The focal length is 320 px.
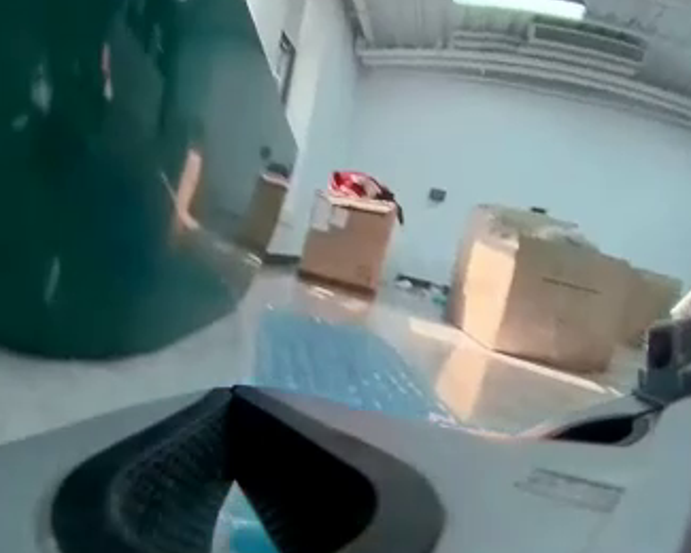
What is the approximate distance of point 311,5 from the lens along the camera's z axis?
90.09 inches

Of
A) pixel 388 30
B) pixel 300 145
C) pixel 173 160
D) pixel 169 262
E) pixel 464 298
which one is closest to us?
pixel 173 160

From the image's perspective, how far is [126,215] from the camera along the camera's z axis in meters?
0.309

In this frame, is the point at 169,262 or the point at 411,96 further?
the point at 411,96

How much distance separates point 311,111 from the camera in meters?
2.395

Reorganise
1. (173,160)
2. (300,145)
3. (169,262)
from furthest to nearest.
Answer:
(300,145) → (169,262) → (173,160)

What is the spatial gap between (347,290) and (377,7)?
2983 millimetres

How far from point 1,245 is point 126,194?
0.541 feet

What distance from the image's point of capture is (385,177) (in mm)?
3654

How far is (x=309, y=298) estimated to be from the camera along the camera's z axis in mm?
1418

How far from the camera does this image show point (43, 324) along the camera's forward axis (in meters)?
0.290

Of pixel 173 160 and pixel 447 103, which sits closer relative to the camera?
pixel 173 160

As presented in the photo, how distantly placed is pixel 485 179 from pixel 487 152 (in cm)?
30.9

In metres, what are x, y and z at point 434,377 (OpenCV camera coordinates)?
(0.227, 0.248, 0.835)

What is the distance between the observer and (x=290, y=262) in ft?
8.440

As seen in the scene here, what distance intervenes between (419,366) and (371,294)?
0.965 meters

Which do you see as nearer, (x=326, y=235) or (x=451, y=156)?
(x=326, y=235)

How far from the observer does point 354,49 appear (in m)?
3.205

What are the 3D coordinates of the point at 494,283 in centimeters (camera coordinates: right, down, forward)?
(61.7, 3.7, 139.2)

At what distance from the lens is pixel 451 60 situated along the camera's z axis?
312.1 cm

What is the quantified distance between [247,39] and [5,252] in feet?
1.477

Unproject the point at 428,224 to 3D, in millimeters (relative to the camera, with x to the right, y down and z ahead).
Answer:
(902, -543, 3612)

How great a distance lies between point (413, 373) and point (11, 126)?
0.896 metres
